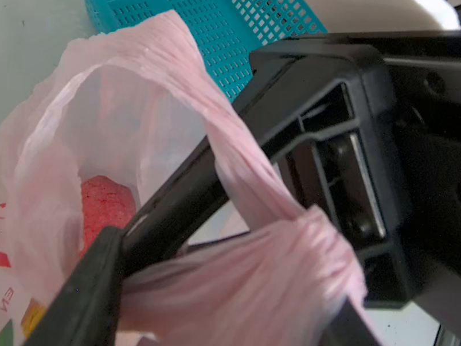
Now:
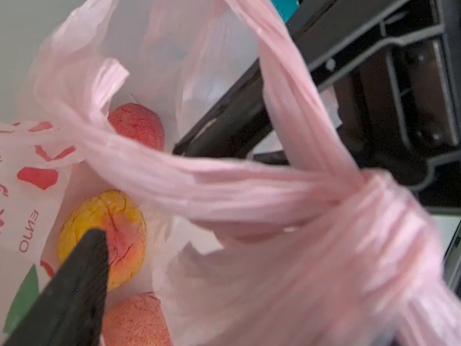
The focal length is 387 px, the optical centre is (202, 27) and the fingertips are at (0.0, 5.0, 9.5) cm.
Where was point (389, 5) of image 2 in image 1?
[305, 101]
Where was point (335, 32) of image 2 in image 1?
[268, 119]
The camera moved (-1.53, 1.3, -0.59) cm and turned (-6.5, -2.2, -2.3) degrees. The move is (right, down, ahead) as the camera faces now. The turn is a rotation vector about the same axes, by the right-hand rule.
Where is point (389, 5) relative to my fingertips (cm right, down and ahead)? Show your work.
Same point in image 1: (305, 101)
Lens distortion: small, but non-square pixels can throw off triangulation
Estimated depth ≈ 9.7 cm
Right of the camera = (x - centre x) · depth / focal length = (389 - 202) · 9.7 / 387 = 4.7 cm
Down from the camera = (y - centre y) · depth / focal length = (5 - 27) · 9.7 / 387 = -0.6 cm
Offset = (right, down, depth) - fingertips = (4.7, -0.6, 9.7) - (0.0, 5.0, 9.5) = (4.7, -5.6, 0.2) cm
Between the fingers? no
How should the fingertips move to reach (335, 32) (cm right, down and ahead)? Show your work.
Same point in image 1: (268, 119)
Lens distortion: small, but non-square pixels can throw off triangulation
Estimated depth ≈ 10.2 cm
Right of the camera = (x - centre x) · depth / focal length = (335 - 202) · 10.2 / 387 = 3.5 cm
Down from the camera = (y - centre y) · depth / focal length = (32 - 27) · 10.2 / 387 = 0.1 cm
Offset = (right, down, depth) - fingertips = (3.5, 0.1, 10.2) - (0.0, 5.0, 9.5) = (3.5, -4.9, 0.7) cm
Between the fingers? no
